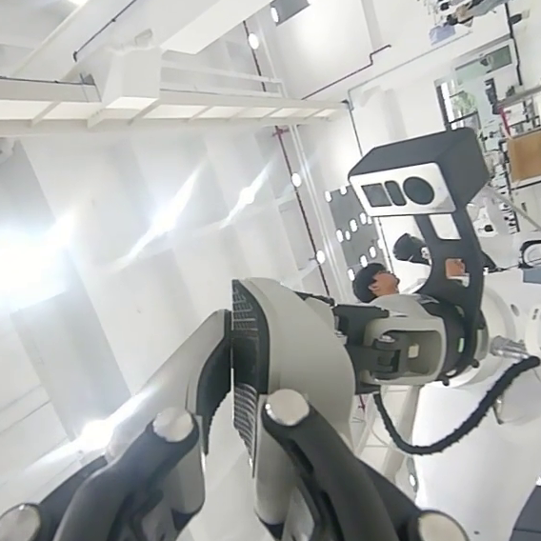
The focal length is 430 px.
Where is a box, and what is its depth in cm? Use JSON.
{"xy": [532, 158], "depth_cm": 234.8}
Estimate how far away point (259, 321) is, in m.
0.105
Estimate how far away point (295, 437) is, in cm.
8.3
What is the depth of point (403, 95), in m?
7.107
